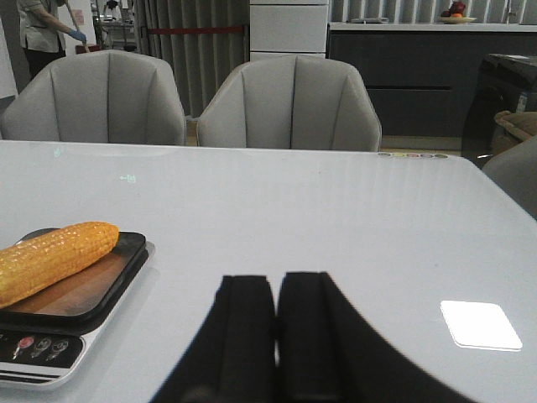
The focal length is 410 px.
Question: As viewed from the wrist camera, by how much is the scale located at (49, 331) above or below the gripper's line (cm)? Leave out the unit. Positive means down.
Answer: 15.5

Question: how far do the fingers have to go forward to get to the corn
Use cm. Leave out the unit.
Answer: 21.5

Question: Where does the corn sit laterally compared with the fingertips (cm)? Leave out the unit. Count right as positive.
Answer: -20.1

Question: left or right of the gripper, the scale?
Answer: left

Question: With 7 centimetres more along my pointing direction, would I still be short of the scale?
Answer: Yep.

